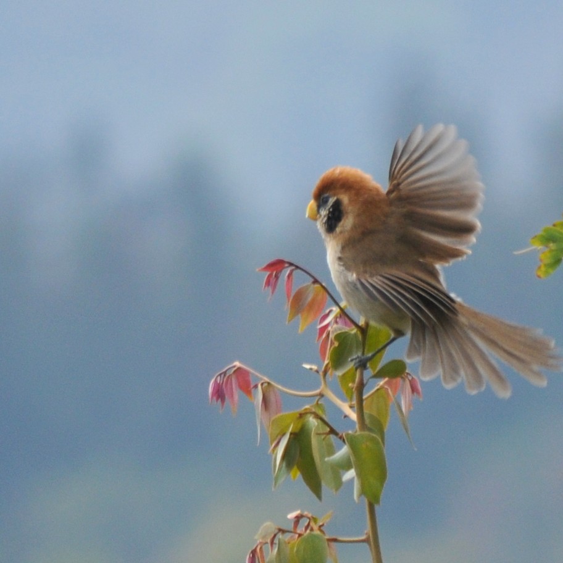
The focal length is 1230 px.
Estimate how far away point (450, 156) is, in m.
0.733
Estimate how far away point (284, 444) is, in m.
0.666
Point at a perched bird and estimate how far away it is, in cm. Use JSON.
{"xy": [415, 257], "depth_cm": 73.0}
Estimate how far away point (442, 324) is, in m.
0.691
